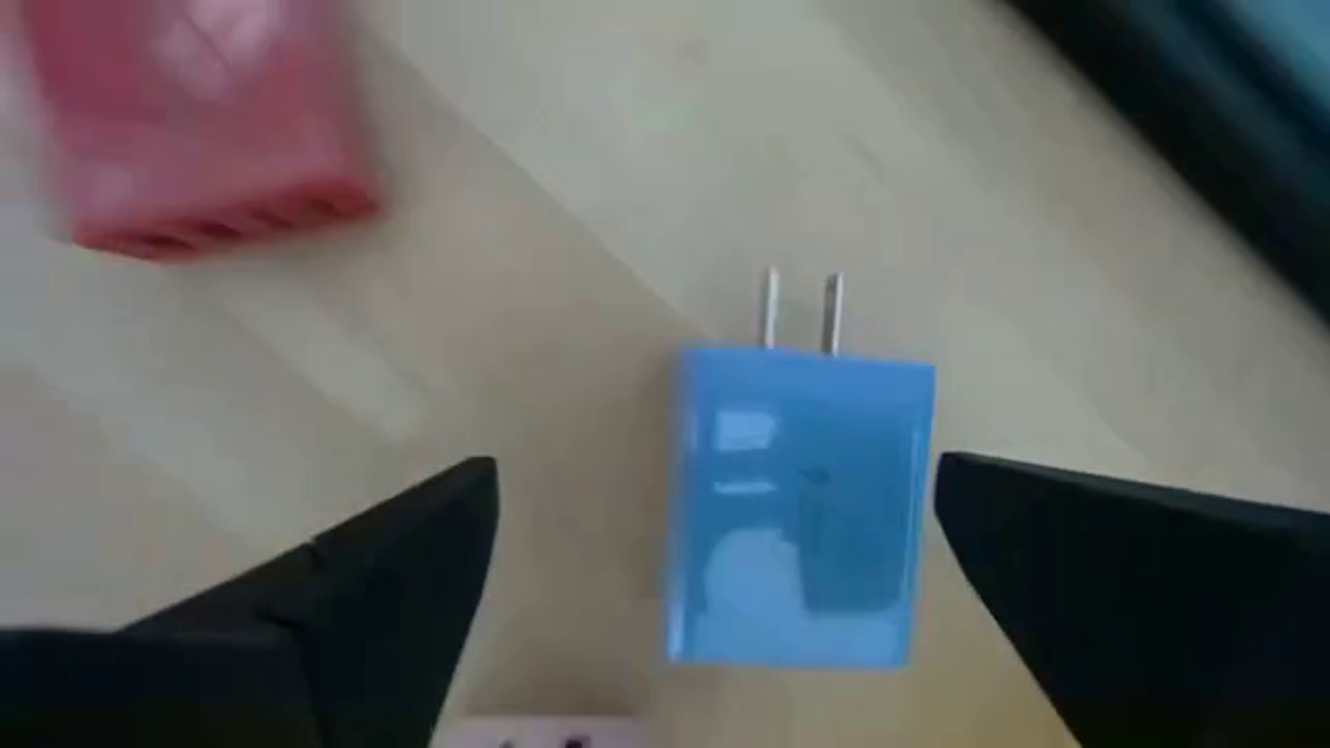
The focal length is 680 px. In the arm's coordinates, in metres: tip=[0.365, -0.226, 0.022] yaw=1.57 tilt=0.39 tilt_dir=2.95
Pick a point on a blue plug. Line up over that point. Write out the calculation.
Blue plug: pixel (803, 510)
Spot straight below the gripper: (721, 482)
Gap right in the image: about 0.014 m
Gap up in the image: about -0.005 m
Image right, in the arm's axes = (cos(yaw), sin(yaw)) = (cos(1.57), sin(1.57)) = (0.001, 1.000)
Image up, in the arm's axes = (-sin(yaw), cos(yaw)) = (-1.000, 0.001)
Move = gap right * image right + gap up * image up = 0.014 * (0.001, 1.000) + (-0.005) * (-1.000, 0.001) = (0.005, 0.014) m
Target = tip + move = (0.365, -0.226) + (0.005, 0.014) = (0.370, -0.212) m
Distance to move = sqrt(0.005^2 + 0.014^2) = 0.015 m
Lined up already (within 0.02 m)? 0.015 < 0.02, so yes
